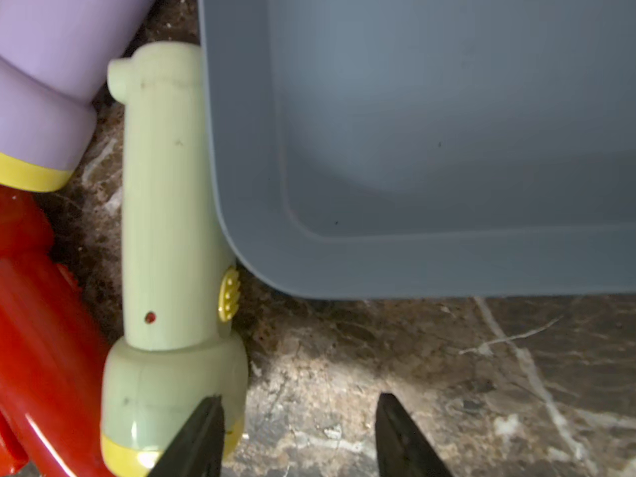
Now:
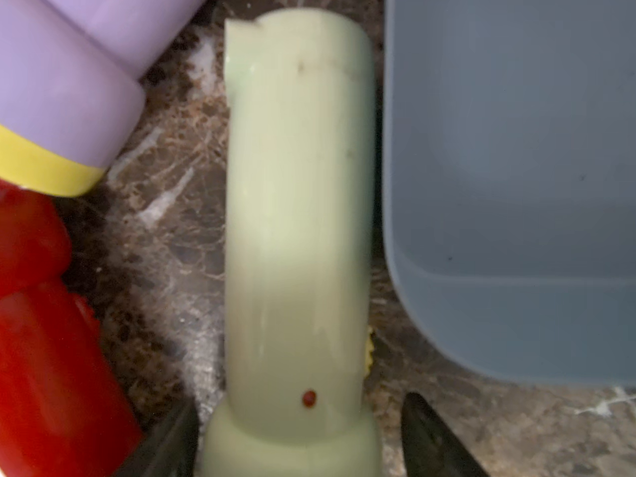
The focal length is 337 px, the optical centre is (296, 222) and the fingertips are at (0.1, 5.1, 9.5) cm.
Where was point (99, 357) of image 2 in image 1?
[80, 312]
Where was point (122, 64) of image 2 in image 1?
[68, 97]
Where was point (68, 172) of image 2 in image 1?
[40, 175]
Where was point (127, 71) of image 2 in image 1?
[74, 102]
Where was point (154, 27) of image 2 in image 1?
[85, 69]
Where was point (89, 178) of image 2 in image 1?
[58, 178]
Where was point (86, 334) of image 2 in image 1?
[69, 293]
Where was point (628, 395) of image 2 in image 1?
[507, 336]
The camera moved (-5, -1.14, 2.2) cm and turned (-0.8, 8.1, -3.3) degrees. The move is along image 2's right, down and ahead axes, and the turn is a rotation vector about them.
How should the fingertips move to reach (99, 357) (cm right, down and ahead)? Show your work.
Same point in image 1: (80, 312)
Lens distortion: small
With the camera's turn undone = (80, 312) rotated by (0.8, -8.1, 3.3) degrees = (1, 301)
Parallax in x = 1 - 99 = -98 px
Pixels from centre = 1 - 296 = -295 px
Depth = (focal length * move right - pixels from centre * move ahead) / parallax = (337 * (-5) - (-295) * 2.2) / (-98) = (-1685 - (-649)) / (-98) = -1036 / (-98) = 10.6 cm
Right of the camera ~ -6.3 cm
Down from the camera ~ 3.9 cm
Offset = (right, down, depth) - fingertips = (-6.3, 3.9, 10.6) - (0.1, 5.1, 9.5) = (-6.4, -1.2, 1.1) cm
Is that point where the fingertips would close? no
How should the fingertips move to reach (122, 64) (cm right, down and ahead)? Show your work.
Same point in image 1: (68, 97)
Lens distortion: small
With the camera's turn undone = (68, 97) rotated by (0.8, -8.1, 3.3) degrees = (-2, 61)
Parallax in x = -2 - 122 = -124 px
Pixels from centre = -2 - 296 = -298 px
Depth = (focal length * move right - pixels from centre * move ahead) / parallax = (337 * (-5) - (-298) * 2.2) / (-124) = (-1685 - (-655.6)) / (-124) = -1029.4 / (-124) = 8.3 cm
Right of the camera ~ -4.3 cm
Down from the camera ~ -3.6 cm
Offset = (right, down, depth) - fingertips = (-4.3, -3.6, 8.3) - (0.1, 5.1, 9.5) = (-4.4, -8.7, -1.2) cm
Is that point where the fingertips would close? no
